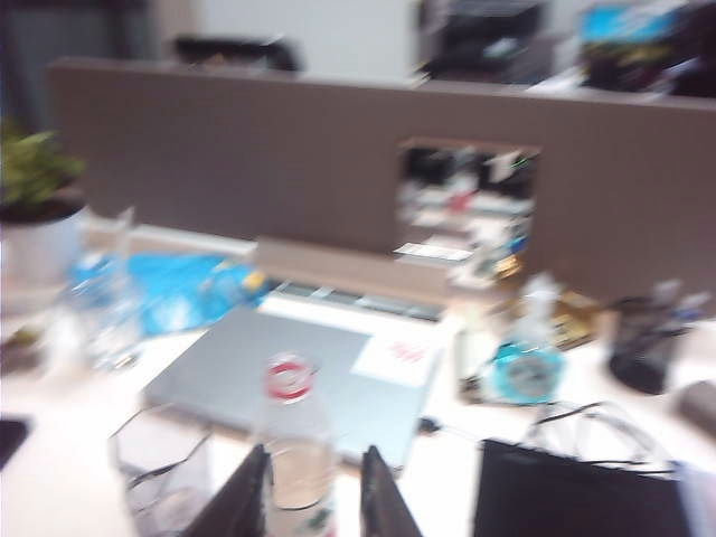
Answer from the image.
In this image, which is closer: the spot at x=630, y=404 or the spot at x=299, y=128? the spot at x=630, y=404
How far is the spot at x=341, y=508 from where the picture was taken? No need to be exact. 20 inches
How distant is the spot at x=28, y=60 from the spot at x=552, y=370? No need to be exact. 122 inches
